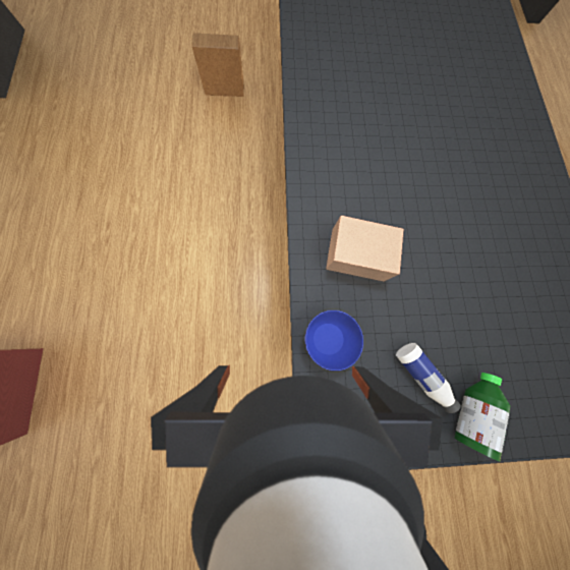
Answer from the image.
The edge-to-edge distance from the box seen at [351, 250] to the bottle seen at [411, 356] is 5.6 inches.
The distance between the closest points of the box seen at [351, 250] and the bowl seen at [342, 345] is 3.8 inches.
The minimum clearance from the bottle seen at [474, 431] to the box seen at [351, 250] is 10.3 inches.
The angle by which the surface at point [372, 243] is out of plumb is 90°.
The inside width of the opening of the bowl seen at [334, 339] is 4.3 inches.
